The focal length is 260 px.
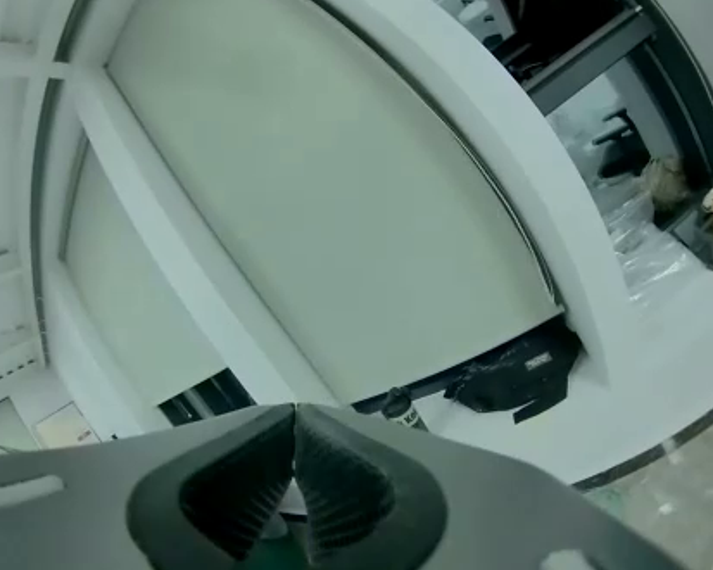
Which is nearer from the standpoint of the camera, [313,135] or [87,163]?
[313,135]

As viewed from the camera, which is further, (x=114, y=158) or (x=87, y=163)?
(x=87, y=163)

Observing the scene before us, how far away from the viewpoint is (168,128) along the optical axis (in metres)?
0.686

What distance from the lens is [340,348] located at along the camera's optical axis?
0.802 m

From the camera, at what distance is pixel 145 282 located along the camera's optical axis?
3.347ft

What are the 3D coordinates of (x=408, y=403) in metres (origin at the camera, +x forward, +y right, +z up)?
(0.681, 0.147, -0.318)

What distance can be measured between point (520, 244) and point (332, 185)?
475 mm

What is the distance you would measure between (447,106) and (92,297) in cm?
233.4

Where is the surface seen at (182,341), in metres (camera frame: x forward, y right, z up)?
(1.076, -0.842, -0.286)

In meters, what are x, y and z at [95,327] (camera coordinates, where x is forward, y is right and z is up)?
(1.406, -2.020, -0.360)

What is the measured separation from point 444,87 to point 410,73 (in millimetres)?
132

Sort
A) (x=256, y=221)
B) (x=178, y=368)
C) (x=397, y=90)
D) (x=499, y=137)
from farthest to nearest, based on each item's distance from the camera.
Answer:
(x=178, y=368)
(x=256, y=221)
(x=397, y=90)
(x=499, y=137)

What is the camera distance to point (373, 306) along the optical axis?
72.5 cm

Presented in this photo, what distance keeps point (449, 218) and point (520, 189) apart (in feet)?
0.557

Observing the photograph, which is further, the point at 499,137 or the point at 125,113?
the point at 125,113

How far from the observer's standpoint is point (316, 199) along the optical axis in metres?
0.657

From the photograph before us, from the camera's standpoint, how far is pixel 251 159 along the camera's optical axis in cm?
66.1

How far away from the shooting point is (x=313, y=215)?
2.218 ft

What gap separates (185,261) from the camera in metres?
0.696

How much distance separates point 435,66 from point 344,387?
0.889 metres

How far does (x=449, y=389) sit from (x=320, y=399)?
0.421m

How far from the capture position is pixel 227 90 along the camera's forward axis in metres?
0.596

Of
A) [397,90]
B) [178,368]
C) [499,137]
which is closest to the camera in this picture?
[499,137]
